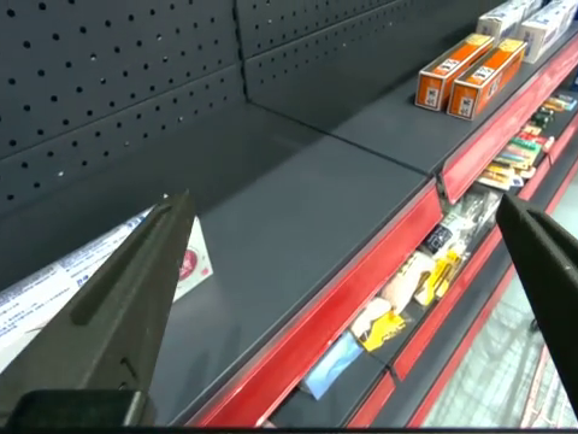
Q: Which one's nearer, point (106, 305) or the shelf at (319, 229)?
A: Point (106, 305)
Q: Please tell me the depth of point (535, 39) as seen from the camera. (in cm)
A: 59.9 cm
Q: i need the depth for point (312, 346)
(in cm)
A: 30.9 cm
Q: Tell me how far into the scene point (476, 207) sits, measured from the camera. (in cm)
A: 91.3 cm
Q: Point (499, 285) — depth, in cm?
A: 124.3 cm
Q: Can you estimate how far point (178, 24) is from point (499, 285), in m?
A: 1.199 m
